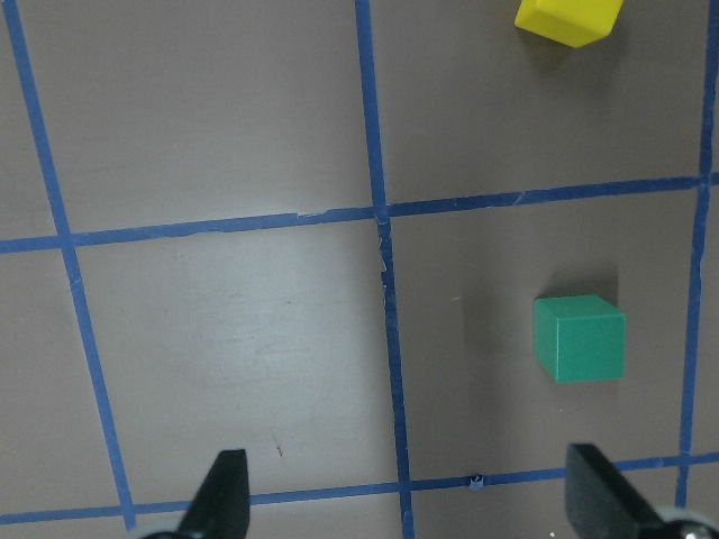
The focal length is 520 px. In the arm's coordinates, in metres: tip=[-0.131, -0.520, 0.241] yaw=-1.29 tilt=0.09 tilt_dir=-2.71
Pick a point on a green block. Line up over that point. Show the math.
Green block: at (580, 330)
Going straight down, the gripper lands at: (376, 282)
Gap right in the picture ≈ 0.139 m
Gap up in the picture ≈ -0.027 m
Picture right, in the arm's axes = (cos(yaw), sin(yaw)) = (cos(-1.29), sin(-1.29)) = (0.277, -0.961)
Picture up, in the arm's axes = (-sin(yaw), cos(yaw)) = (0.961, 0.277)
Move = gap right × picture right + gap up × picture up = 0.139 × (0.277, -0.961) + (-0.027) × (0.961, 0.277) = (0.013, -0.141) m
Target = tip + move = (-0.131, -0.520) + (0.013, -0.141) = (-0.118, -0.661) m
Length of the move = √(0.013² + (-0.141)²) = 0.142 m
Lined up before the move (within 0.02 m)? 0.142 ≥ 0.02, so no
